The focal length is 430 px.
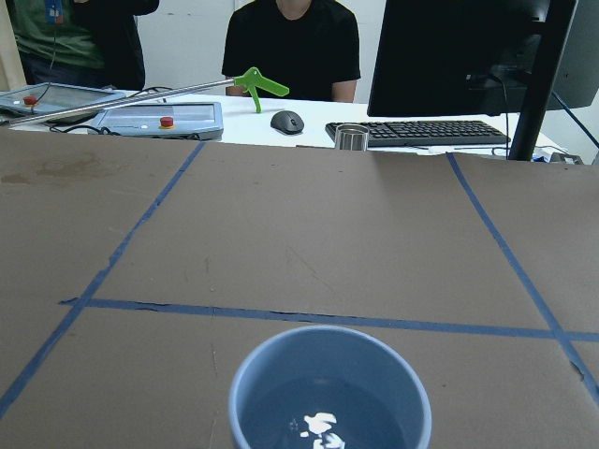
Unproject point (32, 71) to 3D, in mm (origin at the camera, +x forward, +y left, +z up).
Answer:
(1541, 959, 542)

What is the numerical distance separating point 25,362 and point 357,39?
4.703 feet

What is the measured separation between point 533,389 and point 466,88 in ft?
1.97

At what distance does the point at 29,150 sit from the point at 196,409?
547 mm

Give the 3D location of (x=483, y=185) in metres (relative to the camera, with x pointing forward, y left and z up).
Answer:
(0.610, -0.257, 0.053)

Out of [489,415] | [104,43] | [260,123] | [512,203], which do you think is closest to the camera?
[489,415]

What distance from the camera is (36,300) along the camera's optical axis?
36.1cm

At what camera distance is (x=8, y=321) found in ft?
1.11

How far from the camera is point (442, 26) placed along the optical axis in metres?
0.70

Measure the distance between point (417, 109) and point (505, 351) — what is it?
20.71 inches

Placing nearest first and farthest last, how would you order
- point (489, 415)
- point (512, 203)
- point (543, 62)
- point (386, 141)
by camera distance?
point (489, 415) → point (512, 203) → point (543, 62) → point (386, 141)

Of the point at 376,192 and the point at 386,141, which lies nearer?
the point at 376,192

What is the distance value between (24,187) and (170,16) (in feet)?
7.03

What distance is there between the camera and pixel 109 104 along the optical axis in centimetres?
105.7

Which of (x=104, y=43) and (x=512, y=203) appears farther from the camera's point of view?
(x=104, y=43)

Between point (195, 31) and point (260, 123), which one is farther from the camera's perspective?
point (195, 31)

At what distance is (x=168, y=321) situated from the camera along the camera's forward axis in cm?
34.8

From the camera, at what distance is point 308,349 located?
202mm

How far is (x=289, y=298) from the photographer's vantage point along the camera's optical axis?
0.38m

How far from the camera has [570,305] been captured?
0.39m

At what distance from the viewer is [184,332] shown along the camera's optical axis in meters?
0.34

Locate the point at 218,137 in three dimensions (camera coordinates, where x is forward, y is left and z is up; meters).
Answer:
(1.005, 0.191, 0.200)

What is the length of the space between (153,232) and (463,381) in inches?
13.03
